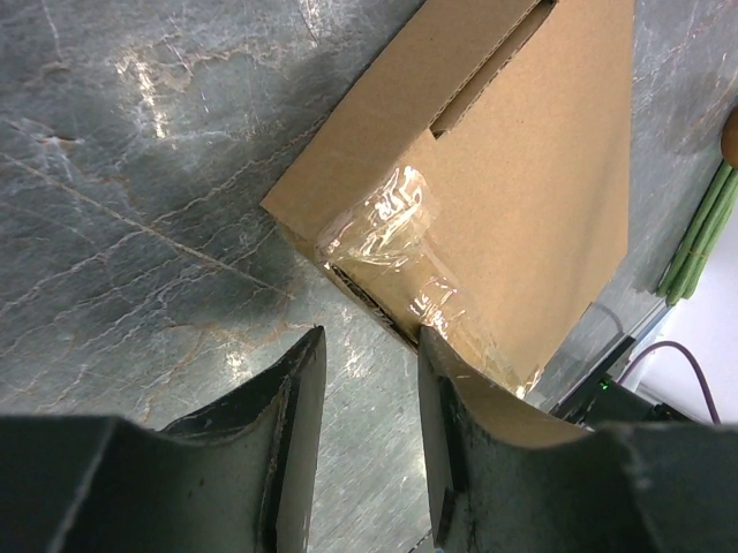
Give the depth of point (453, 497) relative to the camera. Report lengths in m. I'd estimate 0.080 metres.
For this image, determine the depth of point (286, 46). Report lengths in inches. Approximately 4.3 inches.
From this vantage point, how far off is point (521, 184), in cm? The camera is 15.5 centimetres from point (521, 184).
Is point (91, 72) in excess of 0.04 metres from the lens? yes
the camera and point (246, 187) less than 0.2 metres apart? yes
